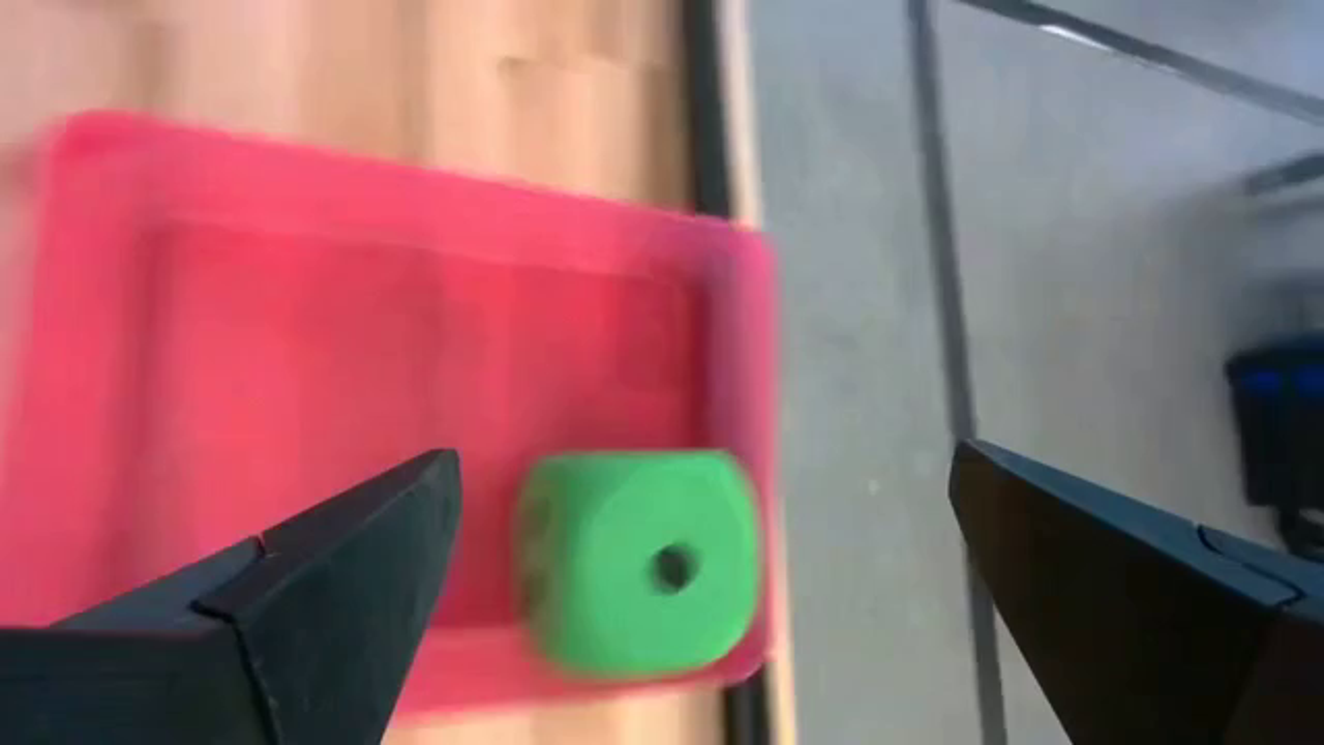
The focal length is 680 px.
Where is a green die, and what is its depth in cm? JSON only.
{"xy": [636, 520], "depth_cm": 24.1}
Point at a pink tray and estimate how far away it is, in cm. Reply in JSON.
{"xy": [319, 311], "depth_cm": 28.1}
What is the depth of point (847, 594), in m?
1.388
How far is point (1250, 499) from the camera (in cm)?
206.7
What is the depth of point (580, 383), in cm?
32.4
